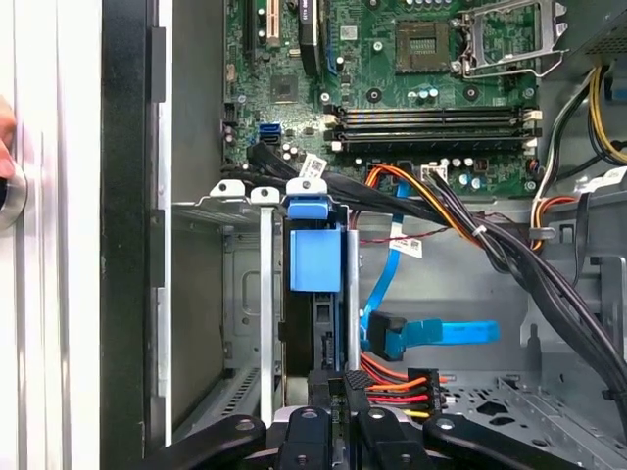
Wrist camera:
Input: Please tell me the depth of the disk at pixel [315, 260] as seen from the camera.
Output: 16.6 cm.
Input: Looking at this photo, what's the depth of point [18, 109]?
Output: 34.7 cm.
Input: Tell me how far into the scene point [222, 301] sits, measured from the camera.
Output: 32.2 cm.
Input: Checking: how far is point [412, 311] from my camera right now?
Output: 32.0 cm.
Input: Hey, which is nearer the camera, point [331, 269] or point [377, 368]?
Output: Point [331, 269].
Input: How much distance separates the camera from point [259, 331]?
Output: 32.6 cm.
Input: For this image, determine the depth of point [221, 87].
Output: 31.1 cm.
